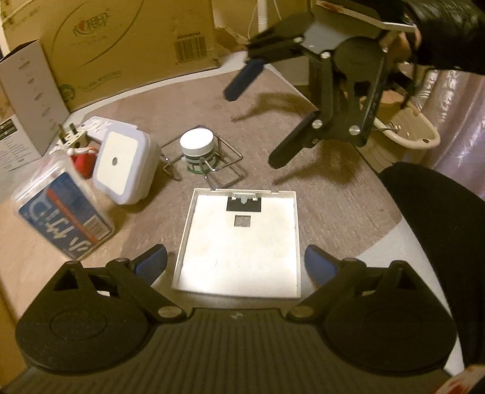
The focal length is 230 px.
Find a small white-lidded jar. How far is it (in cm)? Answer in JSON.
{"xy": [197, 142], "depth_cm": 19.2}
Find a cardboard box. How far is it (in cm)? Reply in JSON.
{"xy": [103, 48], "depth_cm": 28.0}
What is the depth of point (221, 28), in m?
0.57
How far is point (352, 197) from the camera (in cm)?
18.0
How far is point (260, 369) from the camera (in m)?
0.04
